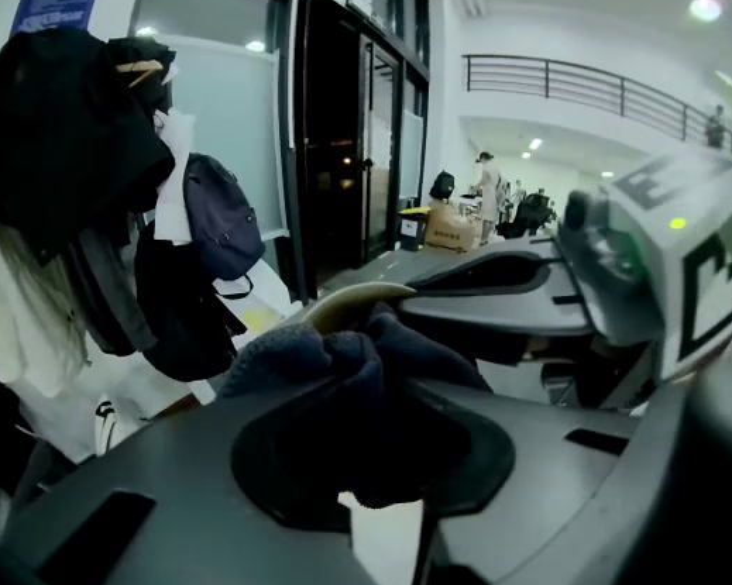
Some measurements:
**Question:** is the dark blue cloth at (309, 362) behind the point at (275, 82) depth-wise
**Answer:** no

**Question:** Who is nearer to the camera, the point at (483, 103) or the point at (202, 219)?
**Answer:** point at (202, 219)

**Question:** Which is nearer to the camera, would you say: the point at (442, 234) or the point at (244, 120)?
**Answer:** point at (244, 120)

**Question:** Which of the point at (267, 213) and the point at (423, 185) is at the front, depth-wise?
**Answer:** point at (267, 213)

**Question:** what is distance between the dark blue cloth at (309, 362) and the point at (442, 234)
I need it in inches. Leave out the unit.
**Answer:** 129.6

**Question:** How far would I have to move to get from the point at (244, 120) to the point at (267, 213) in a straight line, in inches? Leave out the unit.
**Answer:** 24.5

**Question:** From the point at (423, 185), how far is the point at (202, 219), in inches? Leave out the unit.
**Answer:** 136.4

